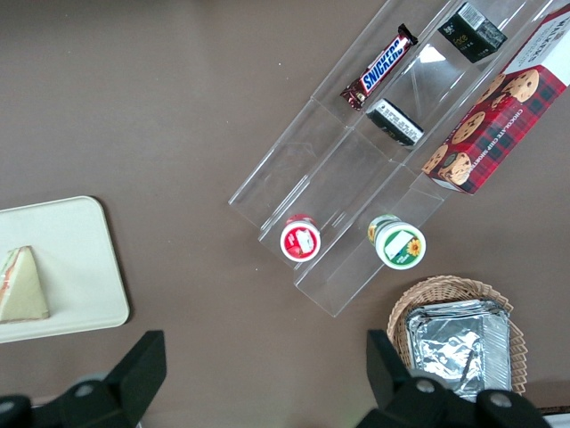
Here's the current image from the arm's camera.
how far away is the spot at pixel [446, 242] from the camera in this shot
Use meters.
0.612 meters.
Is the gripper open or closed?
Open
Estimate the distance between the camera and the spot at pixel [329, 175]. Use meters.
0.602 meters.
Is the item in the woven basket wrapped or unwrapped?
Wrapped in foil
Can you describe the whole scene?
Various food items and small packages are set out on a brownish-grey surface, seen from above. A clear plastic organizer holds a candy bar, small dark boxes, two round tubs and a red plaid cookie box, with a pale plate holding a wedge-shaped item to the left and a foil-wrapped item in a woven basket at the lower right. Two black gripper fingers show at the bottom edge.
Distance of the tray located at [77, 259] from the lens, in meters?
0.651 meters.
